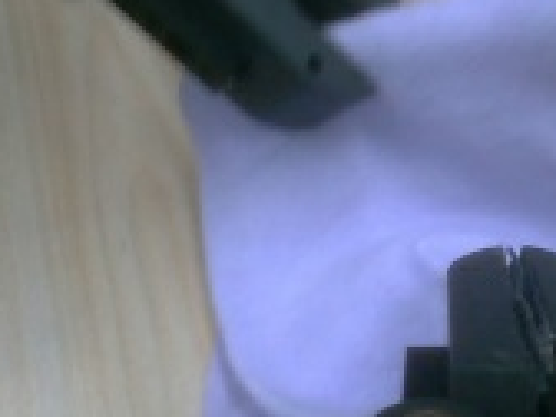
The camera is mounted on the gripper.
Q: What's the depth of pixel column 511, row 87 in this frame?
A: 99 millimetres
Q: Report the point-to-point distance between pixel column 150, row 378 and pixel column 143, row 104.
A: 69 millimetres
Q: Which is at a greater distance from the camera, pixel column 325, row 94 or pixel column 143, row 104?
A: pixel column 143, row 104
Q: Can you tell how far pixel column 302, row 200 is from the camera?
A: 132 millimetres
